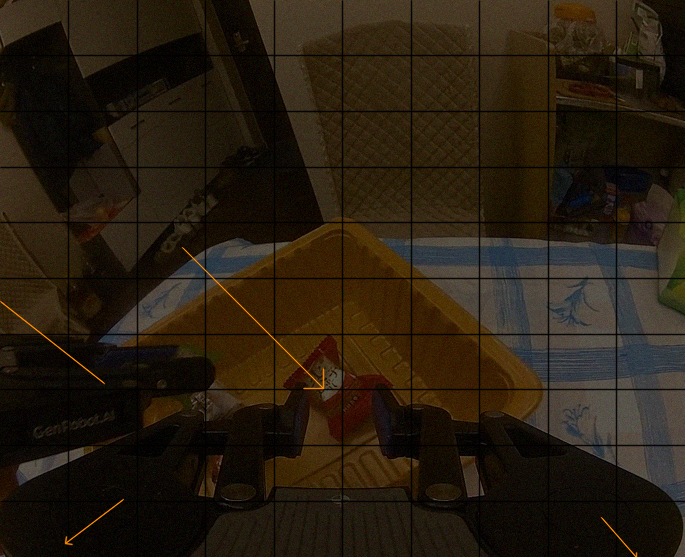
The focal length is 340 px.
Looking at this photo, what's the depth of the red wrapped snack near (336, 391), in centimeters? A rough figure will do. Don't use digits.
Twenty-one centimetres
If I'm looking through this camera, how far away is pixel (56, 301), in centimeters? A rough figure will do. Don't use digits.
One hundred twenty-two centimetres
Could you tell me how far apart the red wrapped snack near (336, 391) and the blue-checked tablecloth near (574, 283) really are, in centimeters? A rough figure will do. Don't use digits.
Twenty-three centimetres
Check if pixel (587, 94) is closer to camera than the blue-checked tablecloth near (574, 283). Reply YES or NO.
NO
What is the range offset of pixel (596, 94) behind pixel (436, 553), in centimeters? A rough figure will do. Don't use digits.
Forty-four centimetres
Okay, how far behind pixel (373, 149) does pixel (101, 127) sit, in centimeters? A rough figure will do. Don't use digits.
Sixty-five centimetres
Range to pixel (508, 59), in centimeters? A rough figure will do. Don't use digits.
Seventy-eight centimetres
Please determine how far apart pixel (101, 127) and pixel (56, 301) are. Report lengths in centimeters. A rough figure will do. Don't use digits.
One hundred four centimetres
